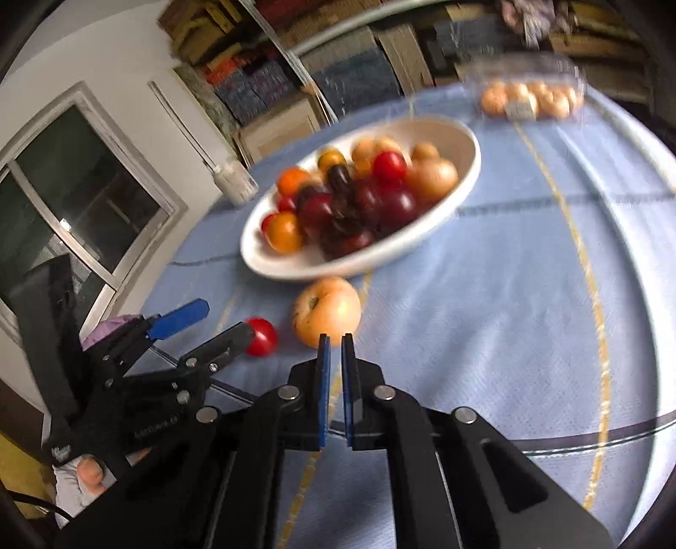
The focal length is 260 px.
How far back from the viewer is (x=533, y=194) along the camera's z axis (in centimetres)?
15.5

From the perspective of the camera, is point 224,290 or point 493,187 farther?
point 224,290

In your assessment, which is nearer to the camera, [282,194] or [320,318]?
[320,318]

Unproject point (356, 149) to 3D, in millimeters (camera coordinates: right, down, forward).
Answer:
(27, -154, 285)

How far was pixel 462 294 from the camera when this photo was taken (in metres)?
0.146

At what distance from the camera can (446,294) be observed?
153mm

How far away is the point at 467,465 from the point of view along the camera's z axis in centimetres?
4.7

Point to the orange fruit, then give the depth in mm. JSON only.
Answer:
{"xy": [328, 315], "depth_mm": 149}

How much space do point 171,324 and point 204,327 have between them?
0.294 ft

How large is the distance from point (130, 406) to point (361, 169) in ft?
0.772

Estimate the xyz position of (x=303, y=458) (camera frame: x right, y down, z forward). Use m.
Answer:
(-0.019, 0.110, 0.129)

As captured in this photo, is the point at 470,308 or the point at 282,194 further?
the point at 282,194

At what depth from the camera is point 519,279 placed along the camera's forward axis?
5.07 inches

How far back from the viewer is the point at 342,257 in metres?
0.187

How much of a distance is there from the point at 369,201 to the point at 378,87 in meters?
1.251

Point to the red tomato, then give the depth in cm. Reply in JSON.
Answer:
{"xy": [264, 336], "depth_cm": 18.3}

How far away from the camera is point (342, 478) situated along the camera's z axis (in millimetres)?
111

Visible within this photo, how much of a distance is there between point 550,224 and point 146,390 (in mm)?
274

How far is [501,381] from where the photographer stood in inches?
4.07
